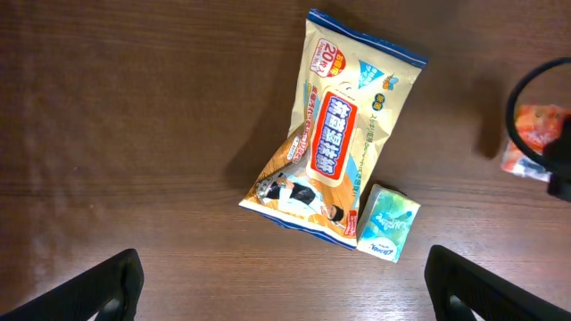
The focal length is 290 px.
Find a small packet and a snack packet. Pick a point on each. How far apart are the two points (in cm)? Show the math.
Small packet: at (389, 213), depth ~ 31.6 cm
Snack packet: at (359, 72), depth ~ 30.0 cm
Gap in the image plane ~ 15.4 cm
Depth gap = 31.6 - 30.0 = 1.6 cm
Distance = sqrt(gap in the image plane**2 + depth gap**2) = sqrt(15.4**2 + 1.6**2) = 15.5 cm
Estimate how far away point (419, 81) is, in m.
0.336
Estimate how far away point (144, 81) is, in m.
0.312
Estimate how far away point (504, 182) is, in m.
0.356
